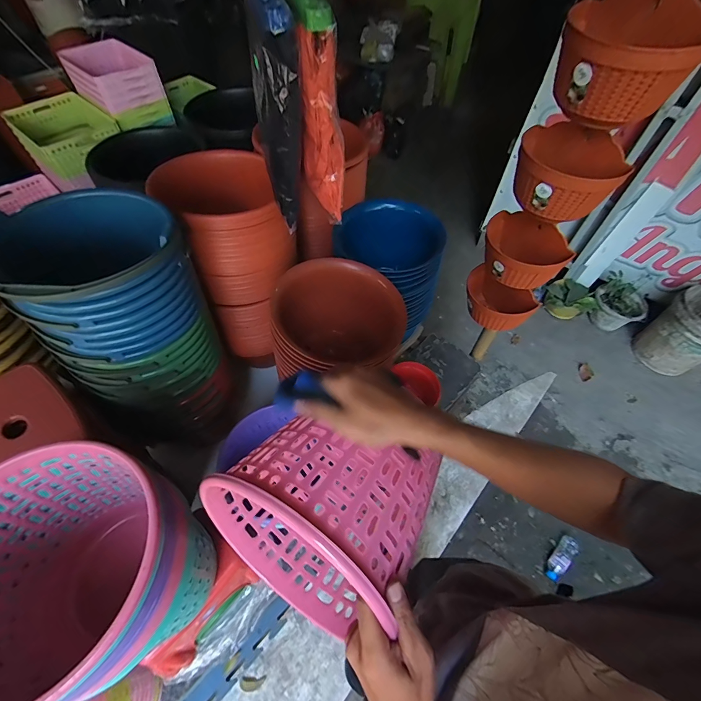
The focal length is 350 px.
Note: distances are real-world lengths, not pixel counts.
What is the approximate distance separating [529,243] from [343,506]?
825 millimetres

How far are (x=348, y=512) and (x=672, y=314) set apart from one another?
79.13 inches

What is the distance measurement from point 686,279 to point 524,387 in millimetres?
922

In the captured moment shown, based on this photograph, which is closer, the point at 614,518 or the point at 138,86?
the point at 614,518

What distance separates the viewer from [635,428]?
1561 millimetres

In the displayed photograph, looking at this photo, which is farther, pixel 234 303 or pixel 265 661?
pixel 265 661

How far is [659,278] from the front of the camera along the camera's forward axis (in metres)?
1.731

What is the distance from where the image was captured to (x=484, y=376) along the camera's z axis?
1.699 meters

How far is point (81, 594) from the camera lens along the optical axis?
523 mm

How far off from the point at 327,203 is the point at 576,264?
1944mm

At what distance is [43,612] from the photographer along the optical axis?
0.474 metres

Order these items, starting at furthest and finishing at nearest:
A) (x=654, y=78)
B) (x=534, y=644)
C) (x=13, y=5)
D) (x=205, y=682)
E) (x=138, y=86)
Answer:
(x=13, y=5) > (x=138, y=86) > (x=205, y=682) > (x=654, y=78) > (x=534, y=644)

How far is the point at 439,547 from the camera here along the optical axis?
51.86 inches

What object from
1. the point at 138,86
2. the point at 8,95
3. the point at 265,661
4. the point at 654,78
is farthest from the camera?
the point at 8,95

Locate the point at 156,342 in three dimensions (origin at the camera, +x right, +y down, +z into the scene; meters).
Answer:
(-0.350, -0.015, 0.626)

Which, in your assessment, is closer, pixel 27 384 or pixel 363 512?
pixel 363 512

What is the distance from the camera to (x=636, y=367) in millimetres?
1736

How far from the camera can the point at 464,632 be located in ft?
1.230

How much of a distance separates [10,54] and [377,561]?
2.577 m

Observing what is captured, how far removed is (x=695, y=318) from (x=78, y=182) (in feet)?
7.699

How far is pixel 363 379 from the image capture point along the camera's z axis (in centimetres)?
38.5

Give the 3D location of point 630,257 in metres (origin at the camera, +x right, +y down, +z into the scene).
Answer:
(1.419, -0.472, 1.754)

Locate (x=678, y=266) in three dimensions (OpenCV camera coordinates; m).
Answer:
(1.569, -0.402, 1.658)
